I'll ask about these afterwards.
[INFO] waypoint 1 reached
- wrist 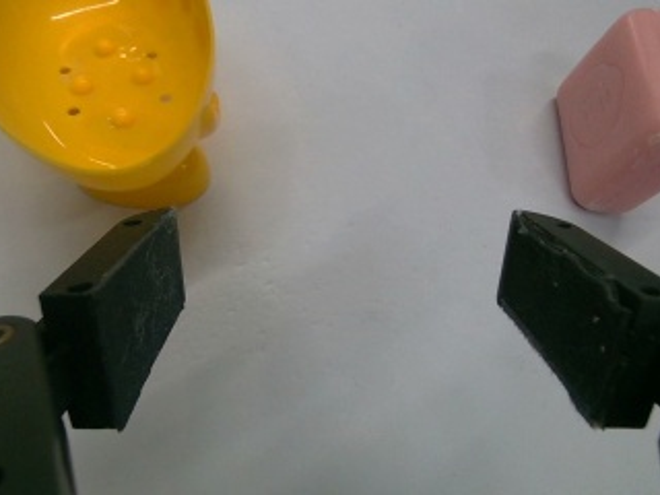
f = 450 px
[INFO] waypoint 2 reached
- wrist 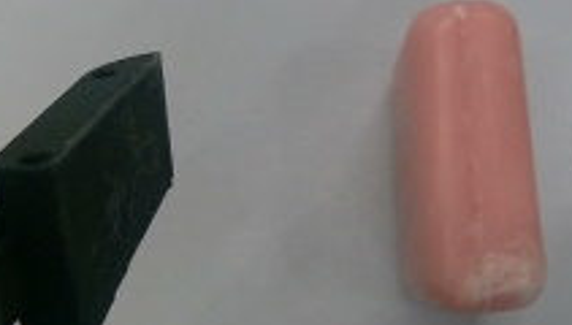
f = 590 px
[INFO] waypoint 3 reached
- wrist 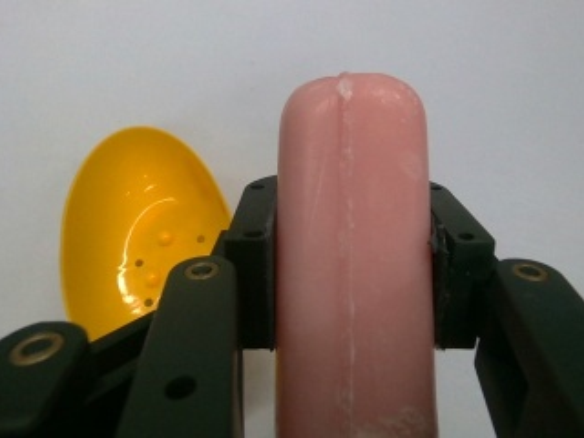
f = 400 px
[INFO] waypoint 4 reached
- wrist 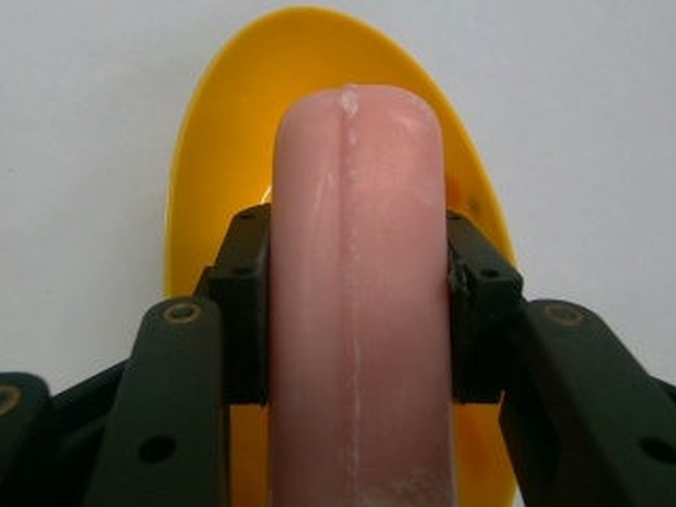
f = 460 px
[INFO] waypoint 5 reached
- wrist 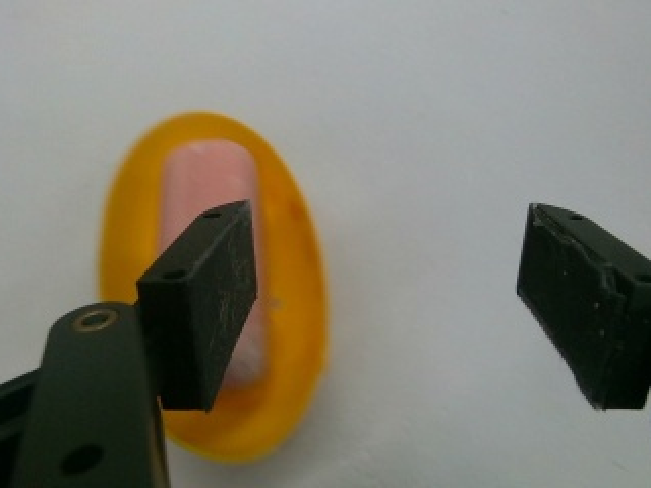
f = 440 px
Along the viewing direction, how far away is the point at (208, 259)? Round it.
About 0.08m

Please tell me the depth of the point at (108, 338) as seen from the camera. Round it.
About 0.07m

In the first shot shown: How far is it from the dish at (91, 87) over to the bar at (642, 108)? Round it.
About 0.21m

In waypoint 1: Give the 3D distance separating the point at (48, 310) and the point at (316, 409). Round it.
About 0.09m

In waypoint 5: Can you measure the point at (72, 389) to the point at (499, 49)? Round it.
About 0.31m

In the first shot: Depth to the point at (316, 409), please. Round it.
About 0.14m

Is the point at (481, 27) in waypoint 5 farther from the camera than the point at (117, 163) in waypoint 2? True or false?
True

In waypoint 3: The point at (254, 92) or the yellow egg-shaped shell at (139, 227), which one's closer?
The yellow egg-shaped shell at (139, 227)

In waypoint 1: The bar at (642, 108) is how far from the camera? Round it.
About 0.17m

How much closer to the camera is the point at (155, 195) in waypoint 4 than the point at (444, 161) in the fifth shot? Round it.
0.10m

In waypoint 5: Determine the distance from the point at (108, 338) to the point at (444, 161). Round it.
About 0.21m

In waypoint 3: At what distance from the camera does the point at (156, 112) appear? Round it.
About 0.26m

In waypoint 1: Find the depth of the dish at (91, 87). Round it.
About 0.16m

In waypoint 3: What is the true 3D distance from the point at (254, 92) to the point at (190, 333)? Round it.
About 0.23m

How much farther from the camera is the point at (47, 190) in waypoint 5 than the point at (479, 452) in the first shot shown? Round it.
0.08m

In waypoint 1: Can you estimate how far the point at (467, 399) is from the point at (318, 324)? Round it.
About 0.06m

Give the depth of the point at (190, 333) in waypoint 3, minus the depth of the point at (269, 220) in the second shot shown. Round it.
-0.13m

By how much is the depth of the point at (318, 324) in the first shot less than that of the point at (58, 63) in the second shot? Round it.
0.05m

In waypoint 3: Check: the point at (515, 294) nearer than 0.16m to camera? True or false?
True

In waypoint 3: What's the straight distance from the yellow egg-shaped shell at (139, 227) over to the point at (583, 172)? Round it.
About 0.27m

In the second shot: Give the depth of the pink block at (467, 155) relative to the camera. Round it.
About 0.14m

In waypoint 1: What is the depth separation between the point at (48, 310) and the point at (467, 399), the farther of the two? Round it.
About 0.09m

